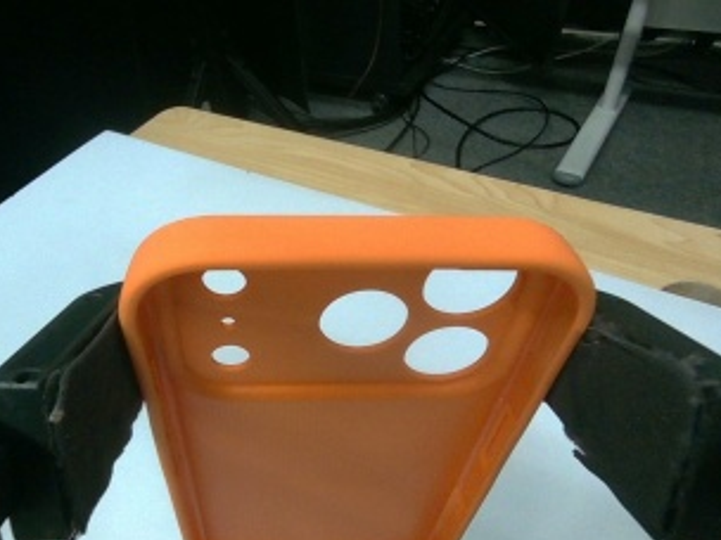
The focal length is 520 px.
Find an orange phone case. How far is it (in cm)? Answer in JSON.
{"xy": [335, 439], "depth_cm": 10.4}
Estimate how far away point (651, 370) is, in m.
0.07
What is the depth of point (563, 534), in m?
0.23
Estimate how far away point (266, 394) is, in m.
0.10
